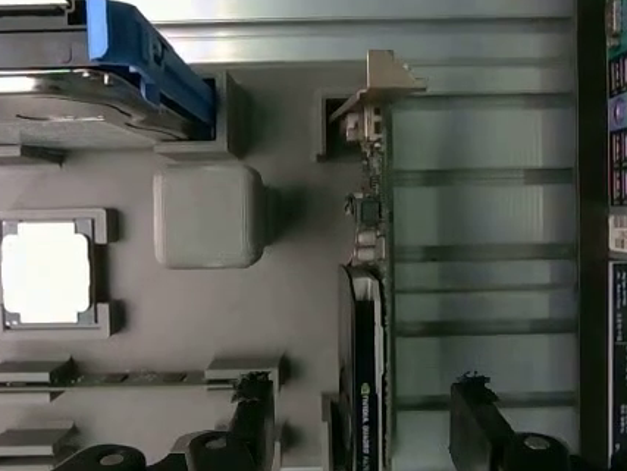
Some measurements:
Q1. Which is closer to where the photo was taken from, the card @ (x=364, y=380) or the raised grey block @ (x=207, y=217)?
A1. the raised grey block

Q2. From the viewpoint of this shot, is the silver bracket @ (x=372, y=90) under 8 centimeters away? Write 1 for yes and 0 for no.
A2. 0

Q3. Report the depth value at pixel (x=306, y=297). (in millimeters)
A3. 300 millimeters

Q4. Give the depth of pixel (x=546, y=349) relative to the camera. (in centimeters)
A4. 30.1 centimeters

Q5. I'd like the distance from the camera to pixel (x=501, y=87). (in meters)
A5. 0.295 meters

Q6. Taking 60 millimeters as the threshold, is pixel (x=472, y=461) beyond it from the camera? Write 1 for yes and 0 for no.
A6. 1

